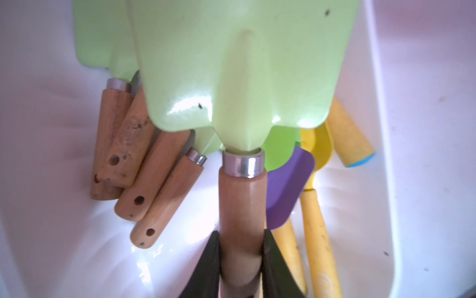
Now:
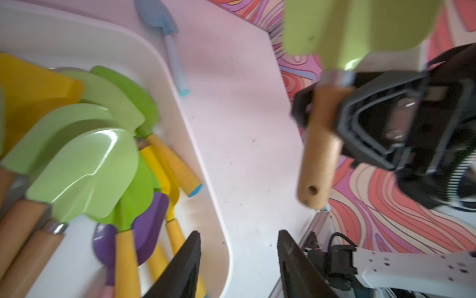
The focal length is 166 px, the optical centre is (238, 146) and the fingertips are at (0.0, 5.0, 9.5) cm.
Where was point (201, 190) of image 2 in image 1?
[371, 162]
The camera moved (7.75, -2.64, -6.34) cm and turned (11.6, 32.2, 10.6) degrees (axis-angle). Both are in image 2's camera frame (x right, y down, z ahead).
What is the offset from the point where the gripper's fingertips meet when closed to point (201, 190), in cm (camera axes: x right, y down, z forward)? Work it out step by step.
Match in image 1: (371, 162)
Lens distortion: small
With the camera's turn undone = (371, 162) rotated by (-11.6, -32.2, -10.6) degrees = (262, 178)
Parallax in x = 262 - 201 = 61 px
Pixels from centre = 262 - 238 = 24 px
Depth = (focal length × move right - pixels from centre × move ahead) / parallax = (166 × 7.75 - 24 × (-6.34)) / 61 = (1286.5 - (-152.16)) / 61 = 1438.66 / 61 = 23.6 cm
Right of the camera ≈ -5.2 cm
Down from the camera ≈ 5.7 cm
Offset = (right, down, depth) - fingertips = (-5.2, 5.7, 23.6) - (0.0, 5.0, 9.5) = (-5.2, 0.7, 14.1) cm
Between the fingers? no
